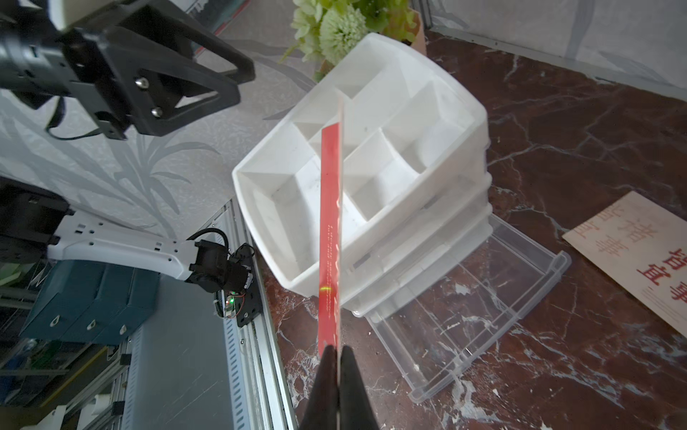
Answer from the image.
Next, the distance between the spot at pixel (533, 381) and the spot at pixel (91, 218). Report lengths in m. 0.664
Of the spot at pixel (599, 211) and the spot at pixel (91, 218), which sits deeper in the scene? spot at pixel (91, 218)
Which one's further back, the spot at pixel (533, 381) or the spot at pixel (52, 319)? spot at pixel (52, 319)
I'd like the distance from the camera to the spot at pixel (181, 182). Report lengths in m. 0.721
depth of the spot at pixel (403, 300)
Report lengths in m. 0.390
